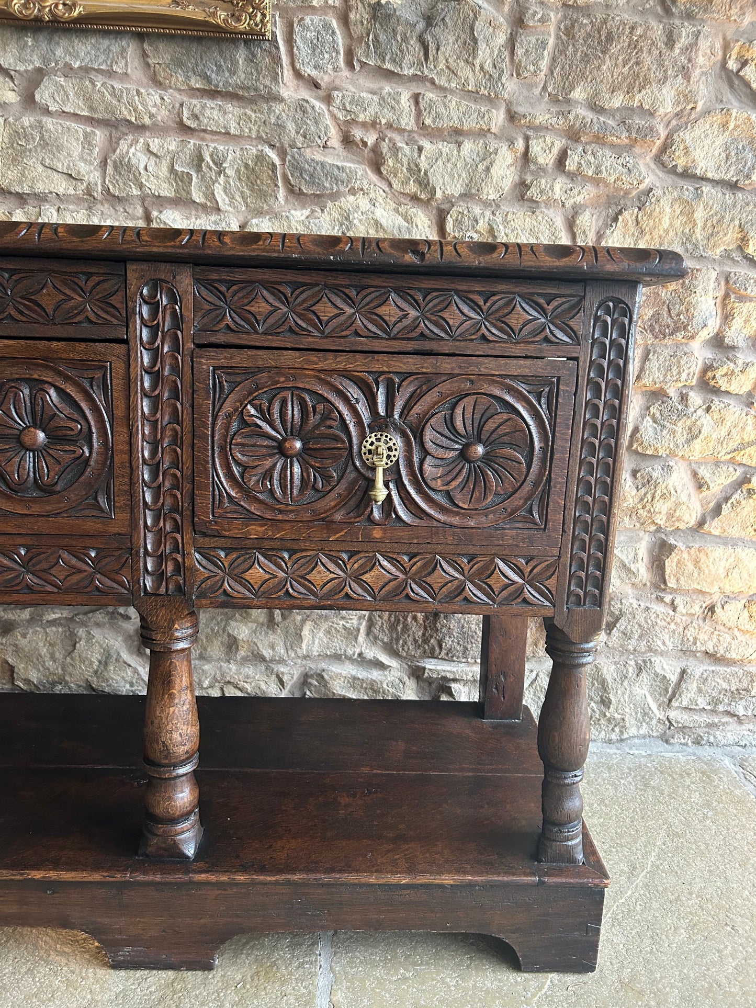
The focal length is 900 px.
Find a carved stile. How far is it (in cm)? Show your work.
Location: (161, 434)
Edge pixels: (158, 280), (165, 592)
Size in the image = sqrt((165 - 158)^2 + (592 - 280)^2) = 312 px
Real size ≈ 34.9 cm
Depth = focal length * real size / size in the image = 900 * 34.9 / 312 = 100.7 cm
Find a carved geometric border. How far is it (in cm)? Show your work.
Location: (373, 578)
Edge pixels: (198, 572), (554, 580)
Size in the image = sqrt((554 - 198)^2 + (580 - 572)^2) = 356 px
Real size ≈ 41.6 cm
Depth = focal length * real size / size in the image = 900 * 41.6 / 356 = 105.2 cm
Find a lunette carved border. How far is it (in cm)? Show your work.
Location: (600, 452)
Edge pixels: (582, 606), (615, 297)
Size in the image = sqrt((615 - 582)^2 + (606 - 297)^2) = 311 px
Real size ≈ 35.4 cm
Depth = focal length * real size / size in the image = 900 * 35.4 / 311 = 102.4 cm
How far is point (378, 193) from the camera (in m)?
1.48
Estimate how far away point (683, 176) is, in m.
1.49
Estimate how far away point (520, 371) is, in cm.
101.1
